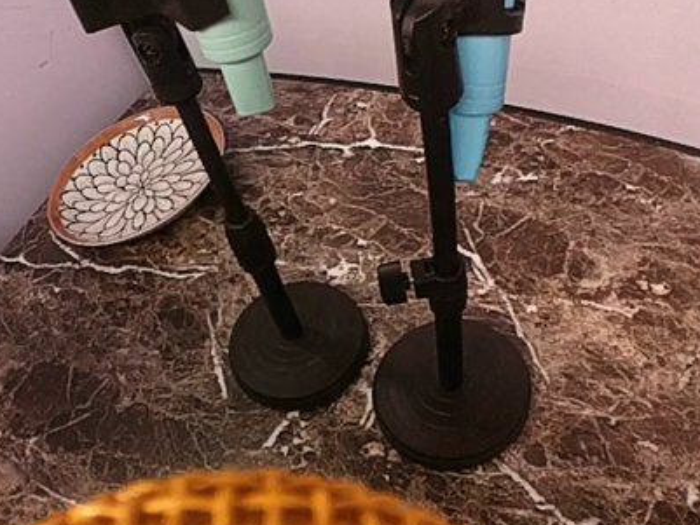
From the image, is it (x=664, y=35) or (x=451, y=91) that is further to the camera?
(x=664, y=35)

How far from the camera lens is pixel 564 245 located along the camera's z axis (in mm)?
475

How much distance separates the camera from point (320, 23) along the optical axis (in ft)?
2.124

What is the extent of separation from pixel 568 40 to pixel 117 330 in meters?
0.501

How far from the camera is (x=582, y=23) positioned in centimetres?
50.5

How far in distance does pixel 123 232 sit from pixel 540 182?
404mm

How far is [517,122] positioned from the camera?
1.895ft

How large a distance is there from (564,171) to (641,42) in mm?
145

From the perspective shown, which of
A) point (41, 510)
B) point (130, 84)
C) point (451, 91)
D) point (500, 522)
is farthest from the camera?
point (130, 84)

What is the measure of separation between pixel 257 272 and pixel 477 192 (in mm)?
242

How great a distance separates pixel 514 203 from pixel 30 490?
477 millimetres

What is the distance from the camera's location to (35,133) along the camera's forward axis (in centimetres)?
67.2

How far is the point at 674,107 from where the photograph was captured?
520 mm

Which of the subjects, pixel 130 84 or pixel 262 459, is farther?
pixel 130 84

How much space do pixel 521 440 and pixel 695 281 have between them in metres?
0.199

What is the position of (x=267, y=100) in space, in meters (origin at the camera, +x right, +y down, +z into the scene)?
(-0.035, -0.073, 0.260)

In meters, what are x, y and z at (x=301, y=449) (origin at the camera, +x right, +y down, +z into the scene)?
(-0.033, 0.131, 0.406)

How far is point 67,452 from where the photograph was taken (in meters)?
0.430

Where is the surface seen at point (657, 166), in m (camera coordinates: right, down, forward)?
(0.290, -0.091, 0.511)

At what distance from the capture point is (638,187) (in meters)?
0.501

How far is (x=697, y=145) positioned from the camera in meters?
0.538

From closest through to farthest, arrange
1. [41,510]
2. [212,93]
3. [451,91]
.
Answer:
[451,91]
[41,510]
[212,93]

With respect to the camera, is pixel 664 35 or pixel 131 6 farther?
pixel 664 35
